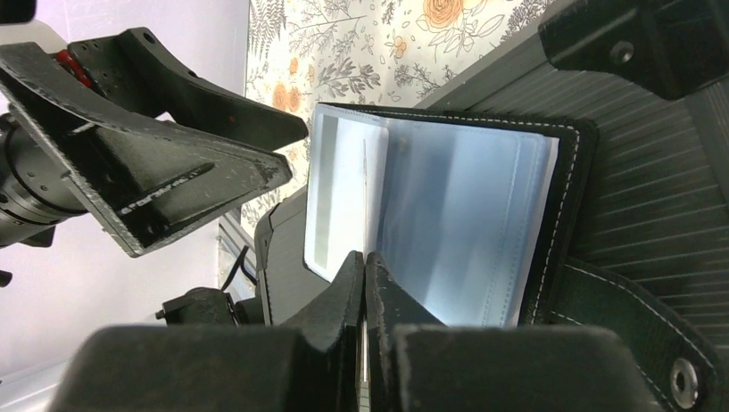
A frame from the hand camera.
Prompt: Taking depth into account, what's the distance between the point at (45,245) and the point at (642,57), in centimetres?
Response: The distance separating the point at (45,245) and the point at (642,57) is roughly 33.0 cm.

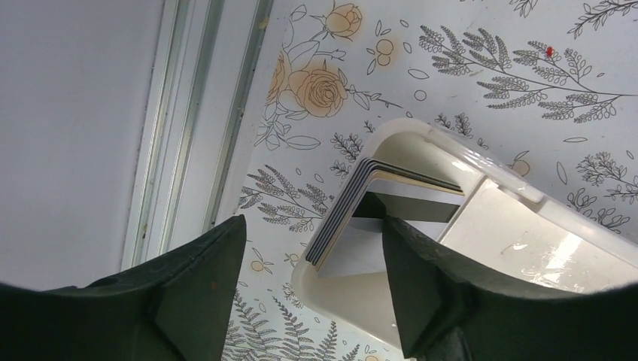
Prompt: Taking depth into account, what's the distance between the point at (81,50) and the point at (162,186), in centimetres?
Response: The distance separating the point at (81,50) and the point at (162,186) is roughly 10.9 cm.

